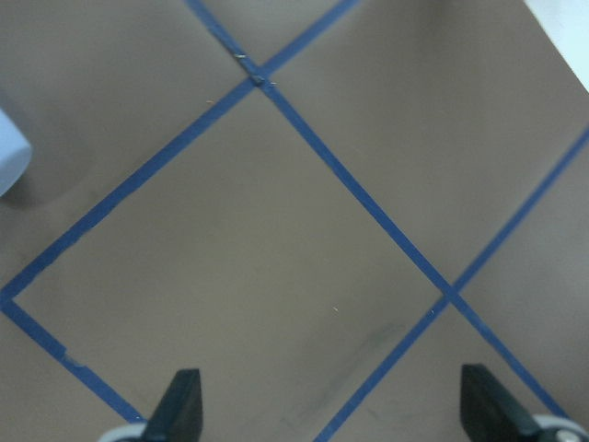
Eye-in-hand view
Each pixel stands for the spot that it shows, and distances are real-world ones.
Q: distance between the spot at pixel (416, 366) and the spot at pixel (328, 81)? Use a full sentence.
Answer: As the crow flies, the spot at pixel (416, 366) to the spot at pixel (328, 81) is 0.246 m.
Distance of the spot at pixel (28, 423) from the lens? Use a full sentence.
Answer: The spot at pixel (28, 423) lies at roughly 0.288 m from the camera.
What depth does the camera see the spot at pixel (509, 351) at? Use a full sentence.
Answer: The spot at pixel (509, 351) lies at roughly 0.381 m from the camera.
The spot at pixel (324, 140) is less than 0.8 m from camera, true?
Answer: Yes.
